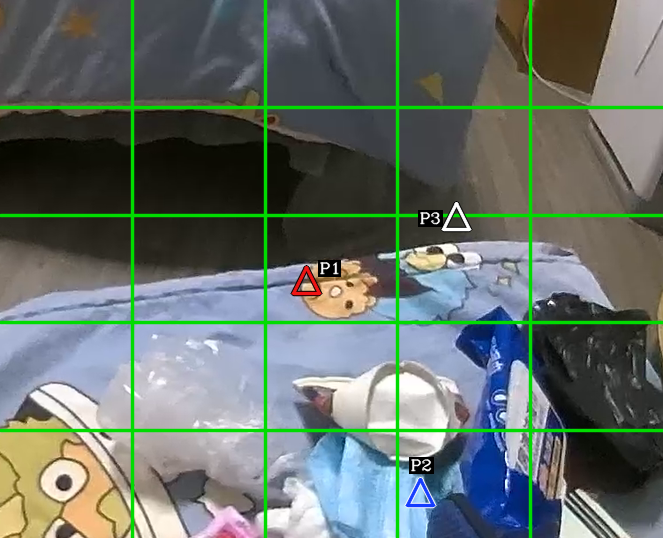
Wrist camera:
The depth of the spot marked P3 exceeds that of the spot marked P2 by 62.3 cm.
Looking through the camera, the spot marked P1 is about 38.4 cm away.
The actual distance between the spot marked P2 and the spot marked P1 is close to 18.0 cm.
